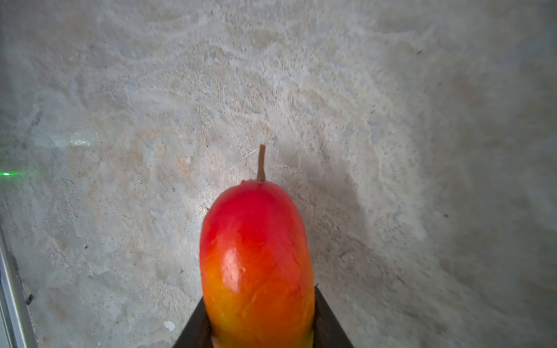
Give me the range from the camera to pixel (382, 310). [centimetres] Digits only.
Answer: 11.8
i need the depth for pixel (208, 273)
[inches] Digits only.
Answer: 2.6
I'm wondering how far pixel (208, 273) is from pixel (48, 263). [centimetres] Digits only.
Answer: 19.8
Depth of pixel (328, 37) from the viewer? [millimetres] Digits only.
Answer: 124
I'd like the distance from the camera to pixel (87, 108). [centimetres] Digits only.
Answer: 16.0
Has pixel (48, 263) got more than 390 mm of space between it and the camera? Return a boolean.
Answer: False
